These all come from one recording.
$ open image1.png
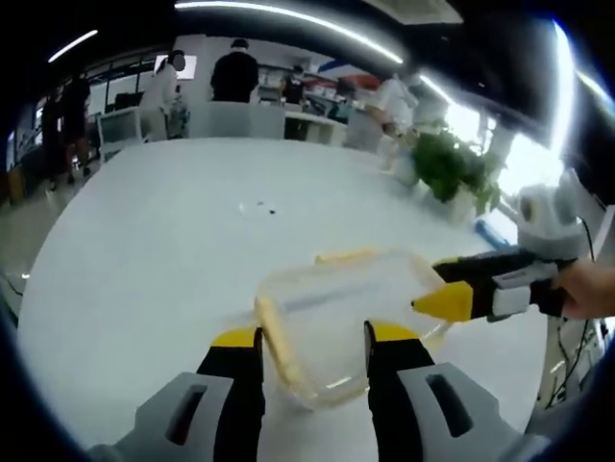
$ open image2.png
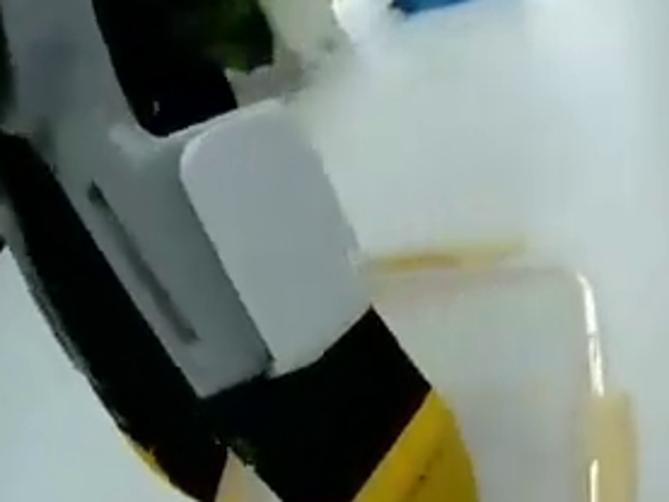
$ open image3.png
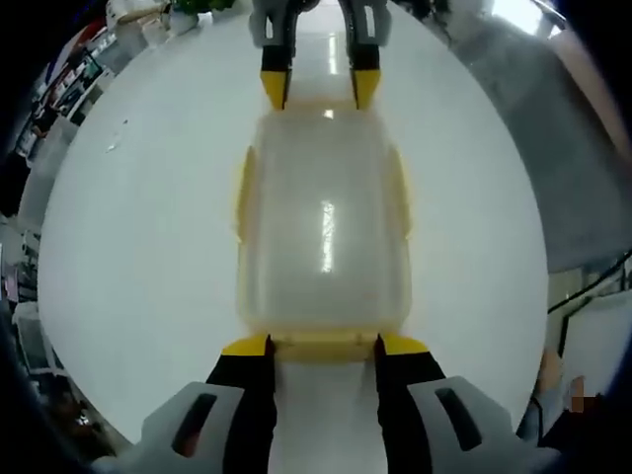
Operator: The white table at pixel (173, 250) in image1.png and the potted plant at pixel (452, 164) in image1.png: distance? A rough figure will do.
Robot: 691 mm
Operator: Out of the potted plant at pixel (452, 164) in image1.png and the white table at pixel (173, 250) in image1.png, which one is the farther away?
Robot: The potted plant
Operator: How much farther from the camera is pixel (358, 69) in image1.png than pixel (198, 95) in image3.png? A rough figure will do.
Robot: 3862 mm
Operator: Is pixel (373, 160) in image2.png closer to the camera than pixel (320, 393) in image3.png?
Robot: No
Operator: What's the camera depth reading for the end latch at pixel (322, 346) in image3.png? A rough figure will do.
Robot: 109 mm
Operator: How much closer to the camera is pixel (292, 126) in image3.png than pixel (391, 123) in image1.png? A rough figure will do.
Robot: 946 mm
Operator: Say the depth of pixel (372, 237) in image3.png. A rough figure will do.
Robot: 128 mm
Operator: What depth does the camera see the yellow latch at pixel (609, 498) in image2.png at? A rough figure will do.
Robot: 148 mm
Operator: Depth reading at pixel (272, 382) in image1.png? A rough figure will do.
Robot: 132 mm
